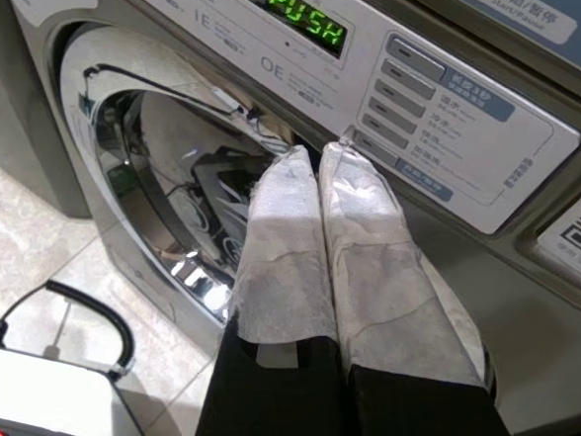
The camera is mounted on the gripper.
Query: How far is the control panel located at (x=320, y=32) from me, looking through this camera, in centimetres? A rough figure will do. Don't use digits.
Result: Thirty-two centimetres.
Query: How far is point (x=39, y=272) from me, looking through this camera, in centimetres? A rough figure will do. Don't use digits.
Result: One hundred twenty centimetres.
Query: How far is point (x=416, y=101) from me, looking through this camera, in centimetres? A rough figure will do. Don't use digits.
Result: Thirty-one centimetres.
